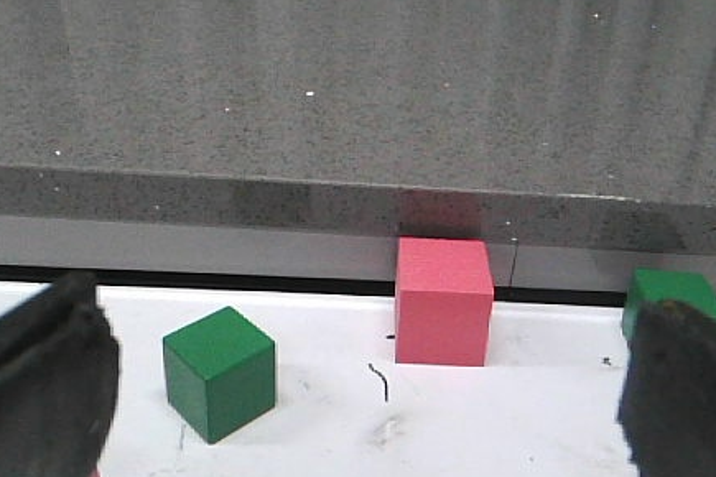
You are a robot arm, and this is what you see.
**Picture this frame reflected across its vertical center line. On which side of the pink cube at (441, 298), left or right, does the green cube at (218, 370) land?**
right

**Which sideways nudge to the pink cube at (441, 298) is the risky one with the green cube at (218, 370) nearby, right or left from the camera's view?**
left

